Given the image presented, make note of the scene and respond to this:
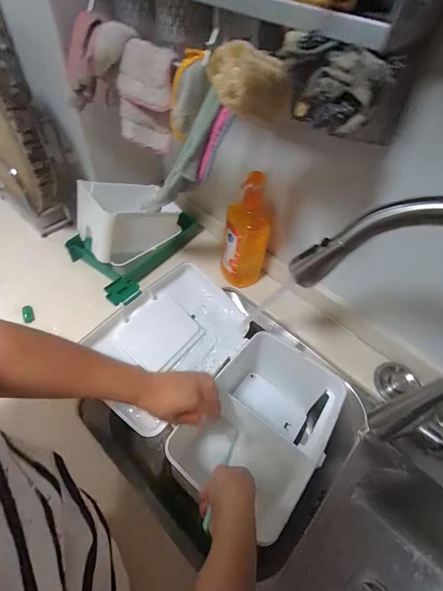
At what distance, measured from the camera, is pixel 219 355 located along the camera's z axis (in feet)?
1.903

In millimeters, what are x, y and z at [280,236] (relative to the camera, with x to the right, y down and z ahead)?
(131, -130, 658)

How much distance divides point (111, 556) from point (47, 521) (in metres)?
0.128

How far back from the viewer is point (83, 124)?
0.723 metres

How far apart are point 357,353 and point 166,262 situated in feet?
1.542

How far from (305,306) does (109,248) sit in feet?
1.451

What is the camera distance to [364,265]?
56.8cm

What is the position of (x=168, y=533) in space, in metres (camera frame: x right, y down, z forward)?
(-0.072, 0.323, 0.405)

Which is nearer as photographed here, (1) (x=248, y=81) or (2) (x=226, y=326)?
(1) (x=248, y=81)

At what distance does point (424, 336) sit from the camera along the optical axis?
56.2 centimetres

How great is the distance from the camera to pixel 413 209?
285 millimetres

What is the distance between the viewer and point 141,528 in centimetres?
40.5

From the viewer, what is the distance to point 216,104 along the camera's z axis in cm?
36.6

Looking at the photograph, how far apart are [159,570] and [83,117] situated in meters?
0.843

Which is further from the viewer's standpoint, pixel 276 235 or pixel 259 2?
pixel 276 235

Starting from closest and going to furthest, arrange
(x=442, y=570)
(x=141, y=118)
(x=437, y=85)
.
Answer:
(x=437, y=85) < (x=141, y=118) < (x=442, y=570)

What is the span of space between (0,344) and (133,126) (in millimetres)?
403

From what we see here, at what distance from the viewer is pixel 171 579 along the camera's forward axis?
37.4cm

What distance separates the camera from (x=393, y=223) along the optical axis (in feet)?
0.998

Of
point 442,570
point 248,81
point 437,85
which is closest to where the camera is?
point 248,81

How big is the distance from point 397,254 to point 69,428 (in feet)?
2.015

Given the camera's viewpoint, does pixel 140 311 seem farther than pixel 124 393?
Yes

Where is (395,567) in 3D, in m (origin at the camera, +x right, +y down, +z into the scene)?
(0.343, 0.536, 0.588)
